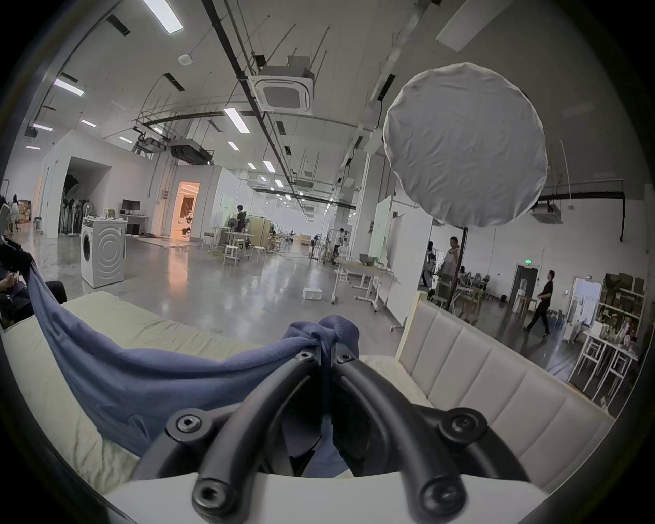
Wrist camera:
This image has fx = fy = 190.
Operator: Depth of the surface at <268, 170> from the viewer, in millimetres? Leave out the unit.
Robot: 7001
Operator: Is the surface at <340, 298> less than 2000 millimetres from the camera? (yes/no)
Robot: No.
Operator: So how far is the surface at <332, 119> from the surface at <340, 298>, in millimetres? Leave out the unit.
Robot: 5536
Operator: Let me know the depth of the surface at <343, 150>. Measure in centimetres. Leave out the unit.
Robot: 650
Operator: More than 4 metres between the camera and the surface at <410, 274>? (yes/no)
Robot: No.
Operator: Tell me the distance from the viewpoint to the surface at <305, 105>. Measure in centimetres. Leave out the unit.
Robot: 262
